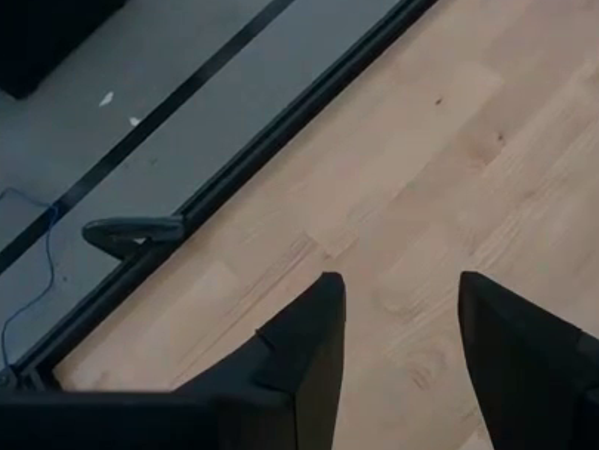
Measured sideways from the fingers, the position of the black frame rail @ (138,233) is 21.9 centimeters to the left.
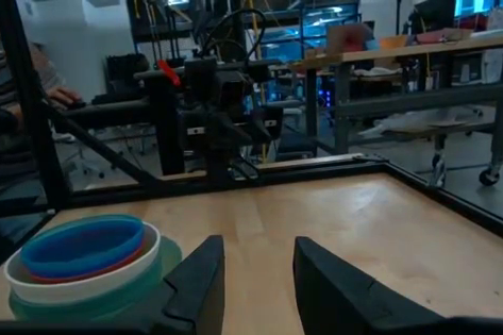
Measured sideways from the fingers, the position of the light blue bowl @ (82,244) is 16.0 centimeters to the left.
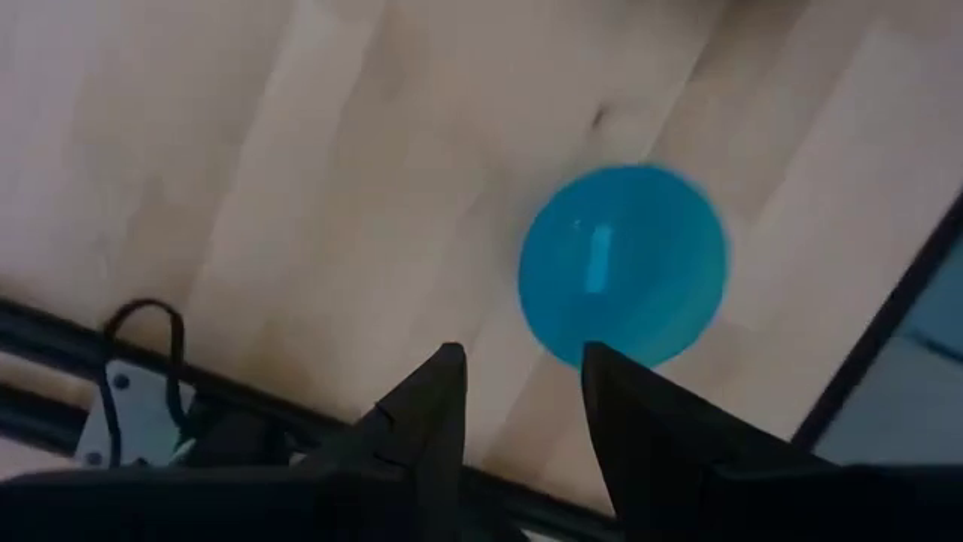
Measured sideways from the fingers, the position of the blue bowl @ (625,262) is 7.6 centimeters to the right.
